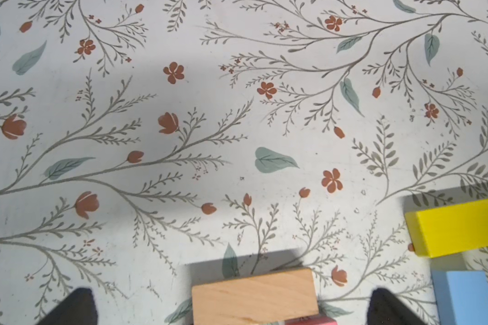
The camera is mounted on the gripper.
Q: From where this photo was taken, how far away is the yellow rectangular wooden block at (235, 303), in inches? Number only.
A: 7.2
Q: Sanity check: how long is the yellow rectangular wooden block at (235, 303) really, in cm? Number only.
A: 7.5
